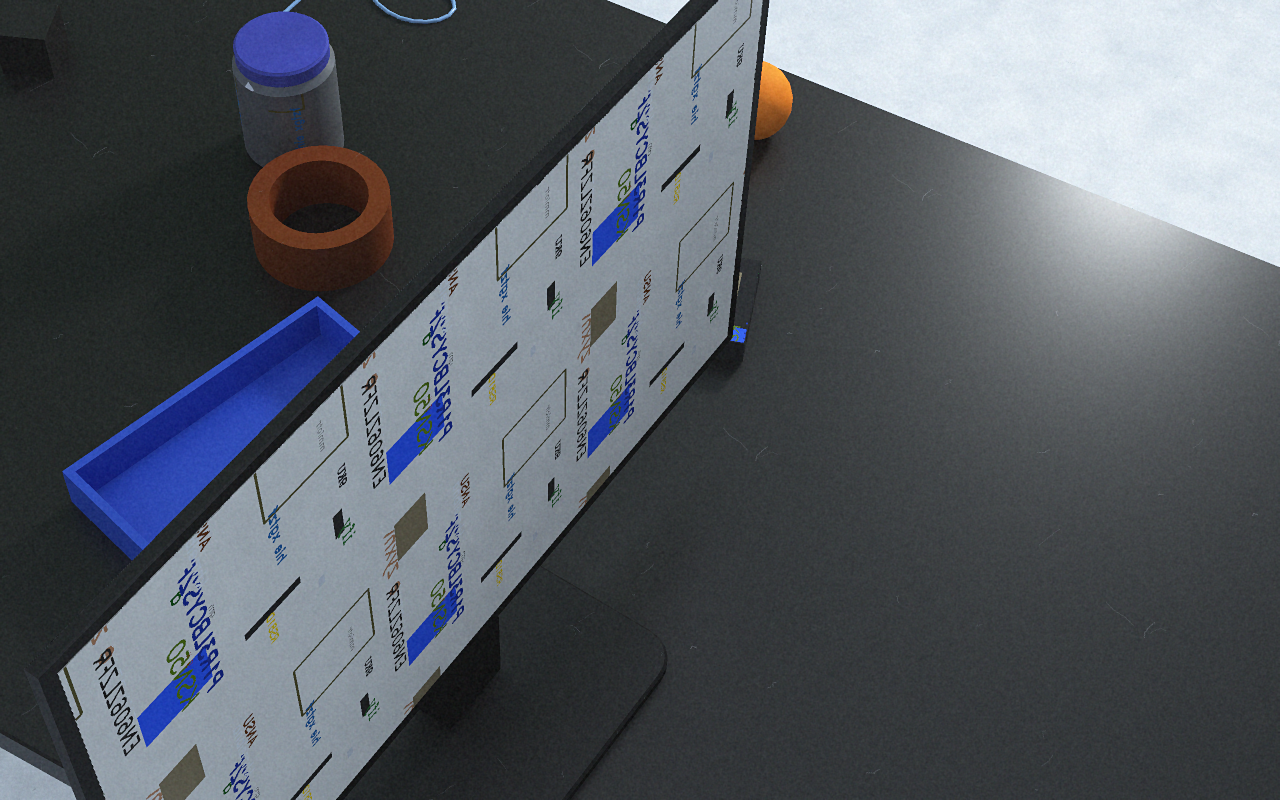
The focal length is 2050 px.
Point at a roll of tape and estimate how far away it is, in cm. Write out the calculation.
Location: (318, 185)
Endpoints: (251, 224), (391, 212)
Apparent size = sqrt((391 - 251)^2 + (224 - 212)^2) = 141 px
Actual size: about 10.6 cm
Distance from the camera = focal length * actual size / apparent size = 2050 * 10.6 / 141 = 154.1 cm
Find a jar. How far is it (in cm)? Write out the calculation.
Location: (286, 86)
Endpoints: (275, 12), (297, 148)
Apparent size = sqrt((297 - 275)^2 + (148 - 12)^2) = 138 px
Actual size: about 10.6 cm
Distance from the camera = focal length * actual size / apparent size = 2050 * 10.6 / 138 = 157.5 cm
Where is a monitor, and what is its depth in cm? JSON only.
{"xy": [441, 490], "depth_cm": 110.3}
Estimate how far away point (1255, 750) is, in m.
1.353
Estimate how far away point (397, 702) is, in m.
1.197
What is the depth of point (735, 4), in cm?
113.6
